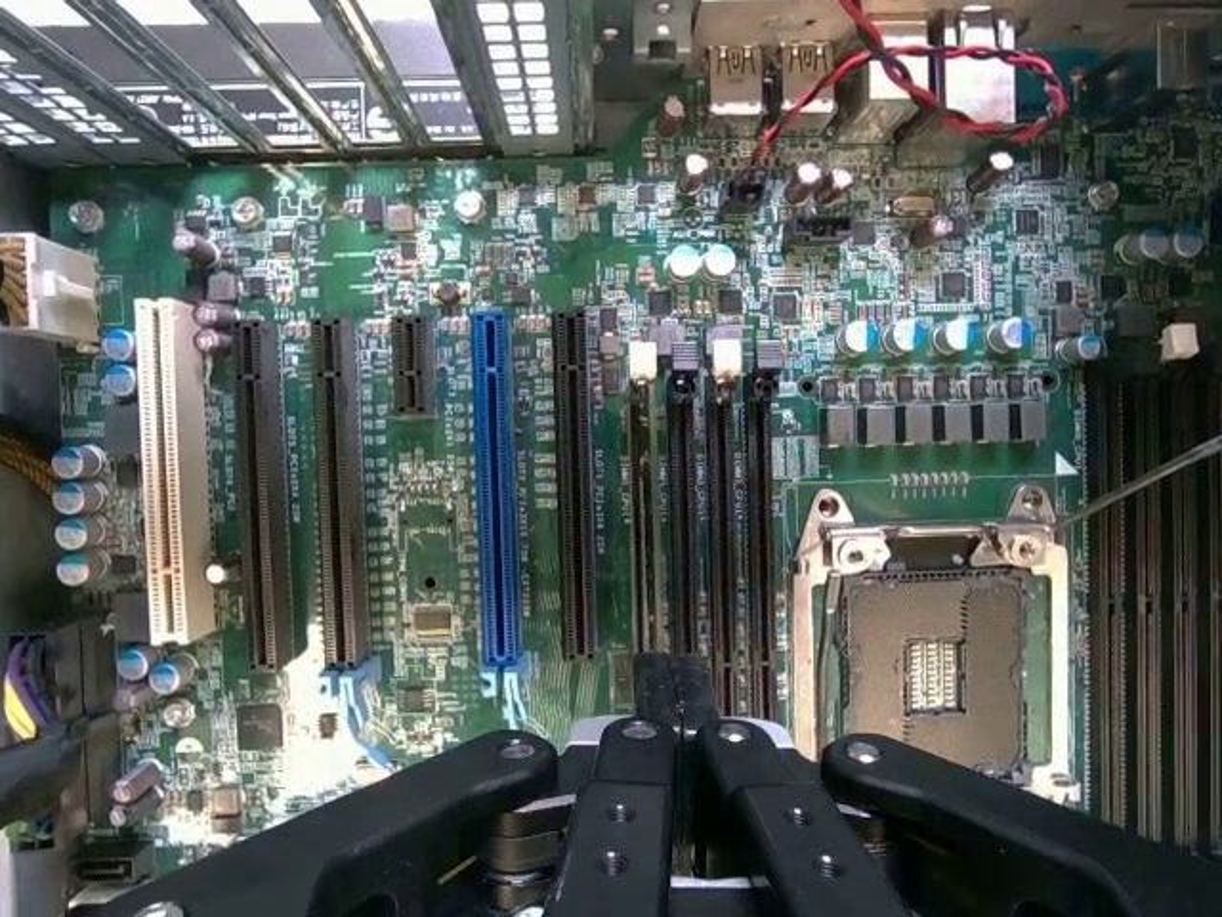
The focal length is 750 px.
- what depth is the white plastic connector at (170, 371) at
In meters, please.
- Its depth is about 0.185 m.
